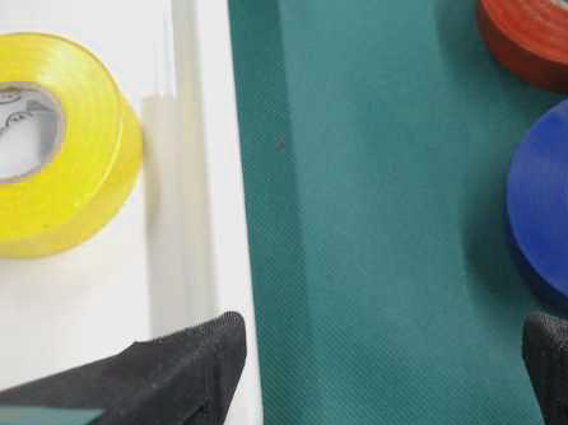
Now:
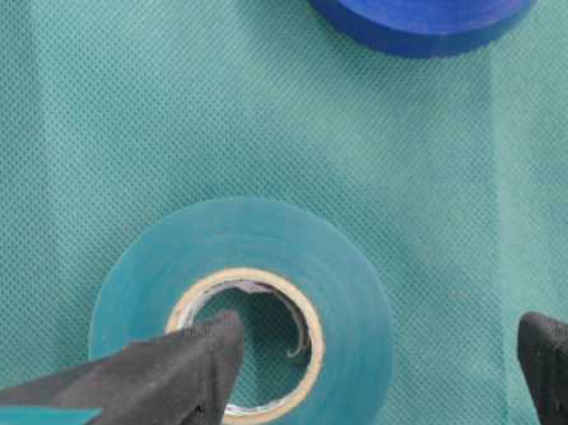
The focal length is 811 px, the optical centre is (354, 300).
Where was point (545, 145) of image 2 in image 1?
out of view
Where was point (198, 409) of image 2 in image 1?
on the gripper
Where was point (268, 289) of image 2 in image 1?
out of view
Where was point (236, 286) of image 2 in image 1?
out of view
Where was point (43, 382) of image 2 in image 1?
on the gripper
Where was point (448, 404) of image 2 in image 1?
out of view
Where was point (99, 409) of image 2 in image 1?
on the gripper
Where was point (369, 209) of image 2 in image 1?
out of view
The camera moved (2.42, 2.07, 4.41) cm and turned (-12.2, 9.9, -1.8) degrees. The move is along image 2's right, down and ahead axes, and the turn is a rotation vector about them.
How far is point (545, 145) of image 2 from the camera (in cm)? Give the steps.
Match in image 1: out of view, so can't triangulate
Estimated depth ≈ 21.5 cm
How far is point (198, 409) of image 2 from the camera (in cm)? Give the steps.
Match in image 1: it moves with the camera, so can't triangulate
Estimated depth ≈ 14.5 cm
